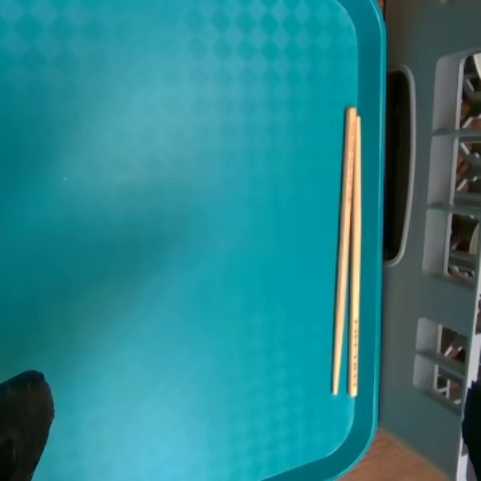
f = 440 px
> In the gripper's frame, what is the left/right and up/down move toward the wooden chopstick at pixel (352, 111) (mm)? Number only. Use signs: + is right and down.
(+72, -16)
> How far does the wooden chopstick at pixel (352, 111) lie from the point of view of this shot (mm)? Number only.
335
